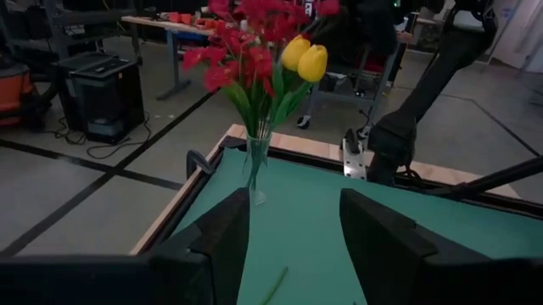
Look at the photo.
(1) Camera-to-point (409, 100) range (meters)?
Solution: About 0.559m
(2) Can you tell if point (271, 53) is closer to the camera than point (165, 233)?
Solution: Yes
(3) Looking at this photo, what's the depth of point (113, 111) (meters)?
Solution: About 2.100m
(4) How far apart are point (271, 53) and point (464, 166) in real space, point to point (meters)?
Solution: About 2.727m
